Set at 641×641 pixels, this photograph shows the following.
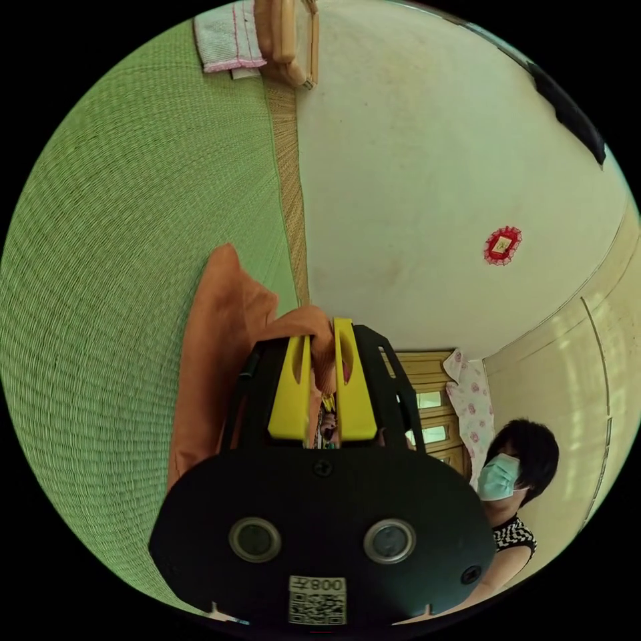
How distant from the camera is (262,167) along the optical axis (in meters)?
0.305

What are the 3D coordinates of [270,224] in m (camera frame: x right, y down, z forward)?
(-0.131, -0.255, 0.419)

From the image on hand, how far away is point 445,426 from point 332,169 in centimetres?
256.6

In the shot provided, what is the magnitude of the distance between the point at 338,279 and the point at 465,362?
2.124 m

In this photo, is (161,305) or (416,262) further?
(416,262)

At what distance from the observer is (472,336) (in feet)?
6.156

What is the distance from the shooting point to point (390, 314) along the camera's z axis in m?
1.559

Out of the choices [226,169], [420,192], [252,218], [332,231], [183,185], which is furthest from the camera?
[332,231]

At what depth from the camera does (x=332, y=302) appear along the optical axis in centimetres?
144.8

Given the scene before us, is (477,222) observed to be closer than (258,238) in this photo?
No

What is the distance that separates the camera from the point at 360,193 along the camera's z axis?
0.717 meters

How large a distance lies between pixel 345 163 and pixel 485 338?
8.401 ft

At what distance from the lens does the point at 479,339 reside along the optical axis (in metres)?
1.946

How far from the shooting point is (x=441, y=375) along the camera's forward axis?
6.583 feet

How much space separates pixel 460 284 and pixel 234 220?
149.3 centimetres

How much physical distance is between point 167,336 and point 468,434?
2.616 meters

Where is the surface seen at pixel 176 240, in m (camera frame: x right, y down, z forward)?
(-0.145, -0.085, 0.141)

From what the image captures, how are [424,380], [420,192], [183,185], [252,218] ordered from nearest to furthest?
[183,185]
[252,218]
[420,192]
[424,380]

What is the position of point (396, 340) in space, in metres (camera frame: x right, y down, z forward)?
(0.815, 0.163, 1.991)

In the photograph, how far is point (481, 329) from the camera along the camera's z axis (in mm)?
1718

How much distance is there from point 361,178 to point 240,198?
0.655 m

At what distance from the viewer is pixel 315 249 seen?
1.009 metres
